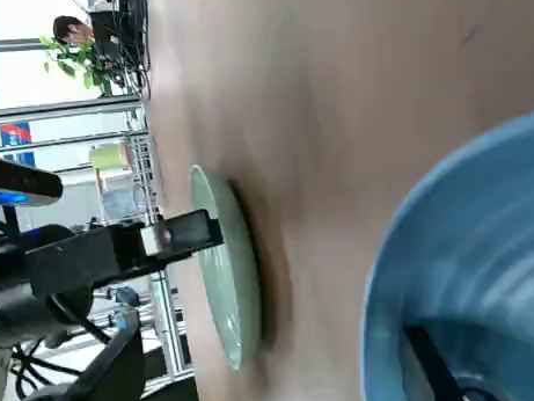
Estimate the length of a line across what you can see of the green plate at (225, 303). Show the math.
Physical size ≈ 17.2 cm
Opposite edges: (207, 169), (249, 358)
Size in the image = √((249 - 207)² + (358 - 169)²) = 194 px
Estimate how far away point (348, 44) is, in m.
0.18
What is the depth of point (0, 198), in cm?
34.4
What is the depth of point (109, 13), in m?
1.21
